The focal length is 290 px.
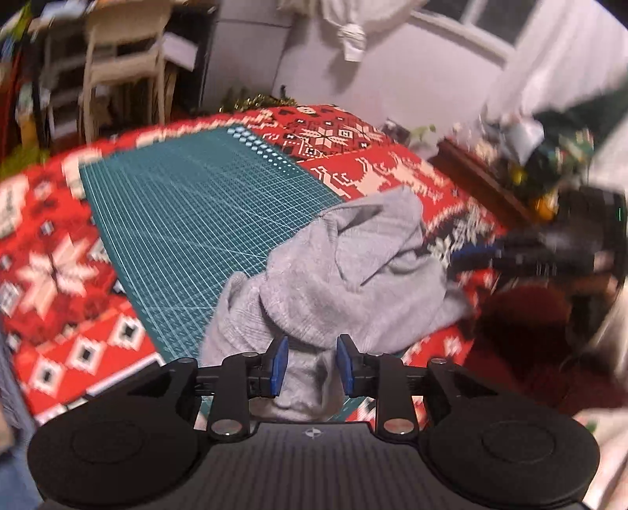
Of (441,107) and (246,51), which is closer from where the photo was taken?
(441,107)

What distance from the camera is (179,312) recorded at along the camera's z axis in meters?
0.23

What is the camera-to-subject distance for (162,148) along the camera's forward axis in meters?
0.36

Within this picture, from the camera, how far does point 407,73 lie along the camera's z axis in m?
1.12

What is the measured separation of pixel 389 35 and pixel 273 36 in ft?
2.28

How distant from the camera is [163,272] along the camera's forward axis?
0.799ft

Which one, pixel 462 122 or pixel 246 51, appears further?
pixel 246 51

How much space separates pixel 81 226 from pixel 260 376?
0.29m

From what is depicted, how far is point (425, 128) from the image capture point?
1163 mm

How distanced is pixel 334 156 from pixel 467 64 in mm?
1050

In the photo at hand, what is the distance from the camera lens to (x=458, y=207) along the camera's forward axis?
50.6 centimetres

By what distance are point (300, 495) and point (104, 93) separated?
1.74m

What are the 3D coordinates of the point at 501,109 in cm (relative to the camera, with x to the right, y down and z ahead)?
(72.2, -63.6, 82.3)

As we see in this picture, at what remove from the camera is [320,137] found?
0.52 m

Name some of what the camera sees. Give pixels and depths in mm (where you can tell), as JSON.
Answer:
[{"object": "crumpled grey knit garment", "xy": [345, 275]}, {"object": "red patterned tablecloth", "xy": [59, 283]}, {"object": "green cutting mat", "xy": [188, 220], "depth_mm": 291}]

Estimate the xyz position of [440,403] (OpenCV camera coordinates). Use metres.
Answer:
(0.036, 0.036, 0.072)

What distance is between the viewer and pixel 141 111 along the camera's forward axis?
1187 millimetres
